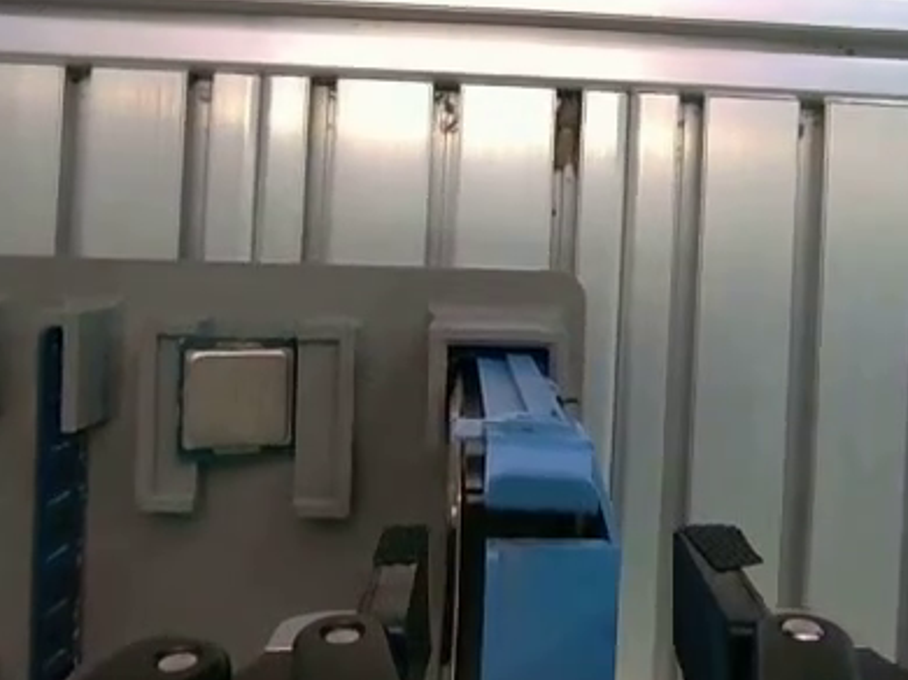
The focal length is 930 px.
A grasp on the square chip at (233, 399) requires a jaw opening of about 3.2 cm.
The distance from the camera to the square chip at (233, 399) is 28.0 cm.
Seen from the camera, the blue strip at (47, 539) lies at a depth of 26.5 cm.
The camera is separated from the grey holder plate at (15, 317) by 28.6 cm.
